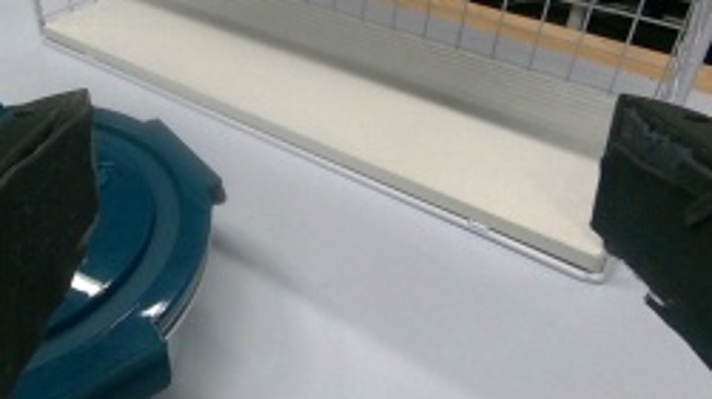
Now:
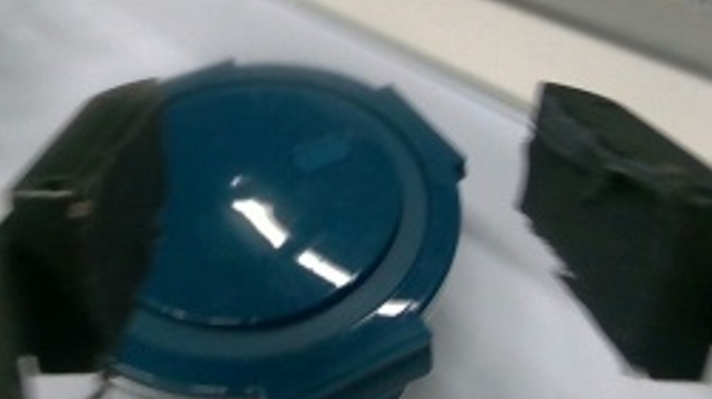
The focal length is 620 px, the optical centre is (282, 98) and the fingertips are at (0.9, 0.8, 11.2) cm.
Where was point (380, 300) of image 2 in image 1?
[124, 310]
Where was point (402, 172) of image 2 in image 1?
[158, 193]
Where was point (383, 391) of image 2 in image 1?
out of view
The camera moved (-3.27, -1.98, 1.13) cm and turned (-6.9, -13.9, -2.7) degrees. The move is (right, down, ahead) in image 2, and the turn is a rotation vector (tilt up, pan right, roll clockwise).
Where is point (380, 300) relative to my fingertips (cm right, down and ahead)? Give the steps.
Same point in image 1: (124, 310)
Lens distortion: small
Corrected for the turn = (124, 310) rotated by (6.9, 13.9, 2.7) degrees = (273, 220)
Disparity in x = 273 - 380 = -107 px
Pixels from centre = 273 - 282 = -9 px
Depth = (focal length · move right - pixels from centre · move ahead) / disparity = (620 · (-3.27) - (-9) · 1.13) / (-107) = (-2027.4 - (-10.17)) / (-107) = -2017.23 / (-107) = 18.9 cm
Right of the camera = (x - centre x) · depth / focal length = (380 - 282) · 18.9 / 620 = 3.0 cm
Down from the camera = (y - centre y) · depth / focal length = (300 - 98) · 18.9 / 620 = 6.2 cm
Offset = (right, down, depth) - fingertips = (3.0, 6.2, 18.9) - (0.9, 0.8, 11.2) = (2.1, 5.4, 7.7) cm
Between the fingers? no
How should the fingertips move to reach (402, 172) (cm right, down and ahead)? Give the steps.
Same point in image 1: (158, 193)
Lens distortion: small
Corrected for the turn = (158, 193) rotated by (6.9, 13.9, 2.7) degrees = (308, 114)
Disparity in x = 308 - 402 = -94 px
Pixels from centre = 308 - 282 = 26 px
Depth = (focal length · move right - pixels from centre · move ahead) / disparity = (620 · (-3.27) - 26 · 1.13) / (-94) = (-2027.4 - 29.38) / (-94) = -2056.78 / (-94) = 21.9 cm
Right of the camera = (x - centre x) · depth / focal length = (402 - 282) · 21.9 / 620 = 4.2 cm
Down from the camera = (y - centre y) · depth / focal length = (172 - 98) · 21.9 / 620 = 2.6 cm
Offset = (right, down, depth) - fingertips = (4.2, 2.6, 21.9) - (0.9, 0.8, 11.2) = (3.3, 1.8, 10.7) cm
Between the fingers? no
